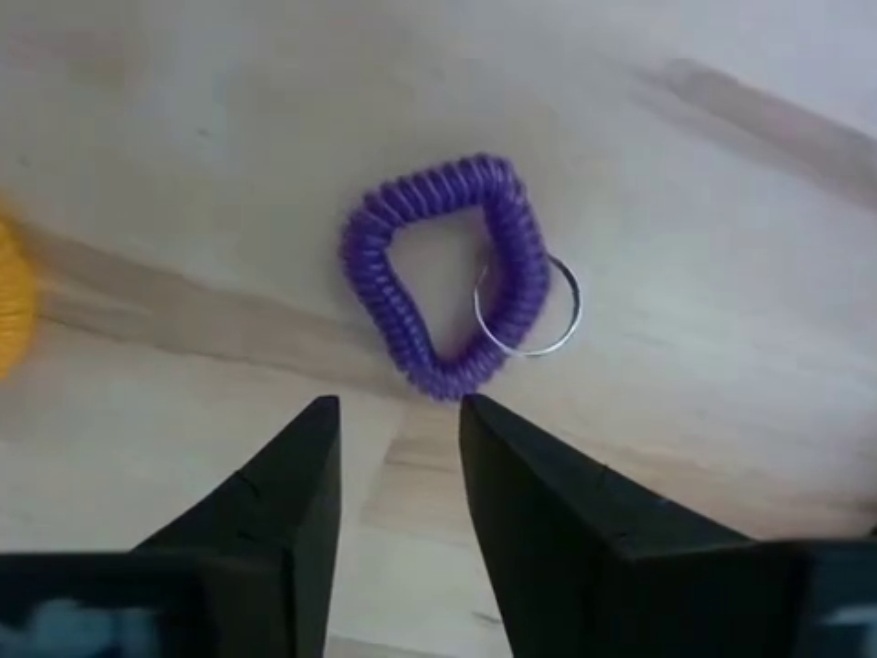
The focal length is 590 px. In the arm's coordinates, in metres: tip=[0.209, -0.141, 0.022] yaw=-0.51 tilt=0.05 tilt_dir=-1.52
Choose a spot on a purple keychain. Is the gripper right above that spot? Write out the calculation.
Purple keychain: at (454, 275)
Spot straight below the gripper: (397, 353)
Offset right in the image ≈ 0.013 m
Offset up in the image ≈ 0.018 m
Image right, in the arm's axes = (cos(yaw), sin(yaw)) = (cos(-0.51), sin(-0.51)) = (0.873, -0.488)
Image up, in the arm's axes = (-sin(yaw), cos(yaw)) = (0.488, 0.873)
Move = offset right · image right + offset up · image up = 0.013 · (0.873, -0.488) + 0.018 · (0.488, 0.873) = (0.020, 0.009) m
New position = tip + move = (0.209, -0.141) + (0.020, 0.009) = (0.229, -0.132) m
Length of the move = √(0.020² + 0.009²) = 0.022 m
Lined up (within 0.02 m)? 0.022 ≥ 0.02, so no
